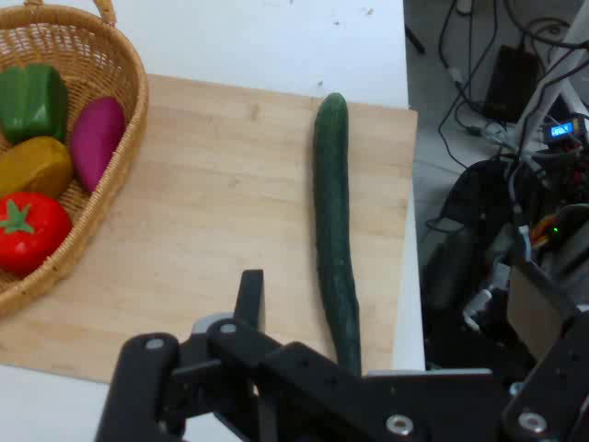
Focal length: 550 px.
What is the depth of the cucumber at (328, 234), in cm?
55.0
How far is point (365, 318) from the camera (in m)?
0.549
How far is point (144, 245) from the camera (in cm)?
58.1
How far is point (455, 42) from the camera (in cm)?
196.4
